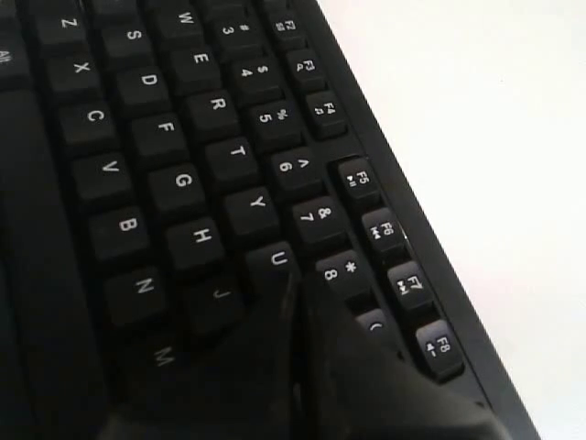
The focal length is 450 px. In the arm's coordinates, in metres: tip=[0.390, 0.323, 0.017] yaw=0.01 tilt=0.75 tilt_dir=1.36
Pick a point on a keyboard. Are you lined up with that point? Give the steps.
Keyboard: at (196, 155)
Going straight down, the gripper lands at: (290, 331)
Gap right in the picture ≈ -0.030 m
Gap up in the picture ≈ 0.054 m
Picture right, in the arm's axes = (cos(yaw), sin(yaw)) = (cos(0.01), sin(0.01)) = (1.000, 0.010)
Picture up, in the arm's axes = (-sin(yaw), cos(yaw)) = (-0.010, 1.000)
Move = gap right * picture right + gap up * picture up = -0.030 * (1.000, 0.010) + 0.054 * (-0.010, 1.000) = (-0.031, 0.054) m
Goal = tip + move = (0.390, 0.323) + (-0.031, 0.054) = (0.359, 0.377) m
Length of the move = sqrt((-0.031)^2 + 0.054^2) = 0.062 m
Lined up (within 0.02 m)? 0.062 >= 0.02, so no
